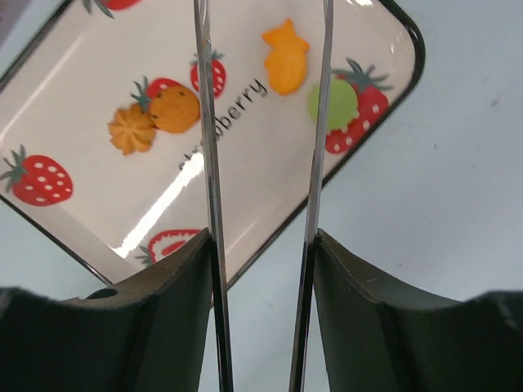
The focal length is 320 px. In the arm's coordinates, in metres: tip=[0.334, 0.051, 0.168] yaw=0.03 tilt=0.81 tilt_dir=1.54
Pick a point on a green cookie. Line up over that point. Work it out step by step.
Green cookie: at (344, 100)
Where the gripper would land: (255, 203)
Gap right in the picture: about 0.080 m
Gap up in the picture: about 0.093 m
Picture right, in the arm's axes = (cos(yaw), sin(yaw)) = (cos(0.03), sin(0.03)) = (1.000, 0.030)
Picture up, in the arm's axes = (-sin(yaw), cos(yaw)) = (-0.030, 1.000)
Move = gap right * picture right + gap up * picture up = 0.080 * (1.000, 0.030) + 0.093 * (-0.030, 1.000) = (0.077, 0.095) m
Target = tip + move = (0.334, 0.051) + (0.077, 0.095) = (0.411, 0.146) m
Distance to move = sqrt(0.077^2 + 0.095^2) = 0.122 m
Lined up to begin with (within 0.02 m)? 0.122 >= 0.02, so no
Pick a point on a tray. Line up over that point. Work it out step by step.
Tray: at (120, 211)
Where the gripper would land: (255, 203)
Gap right in the picture: about -0.126 m
Gap up in the picture: about -0.007 m
Picture right, in the arm's axes = (cos(yaw), sin(yaw)) = (cos(0.03), sin(0.03)) = (1.000, 0.030)
Picture up, in the arm's axes = (-sin(yaw), cos(yaw)) = (-0.030, 1.000)
Move = gap right * picture right + gap up * picture up = -0.126 * (1.000, 0.030) + (-0.007) * (-0.030, 1.000) = (-0.126, -0.011) m
Target = tip + move = (0.334, 0.051) + (-0.126, -0.011) = (0.208, 0.040) m
Distance to move = sqrt((-0.126)^2 + (-0.011)^2) = 0.126 m
Lined up to begin with (within 0.02 m)? 0.126 >= 0.02, so no
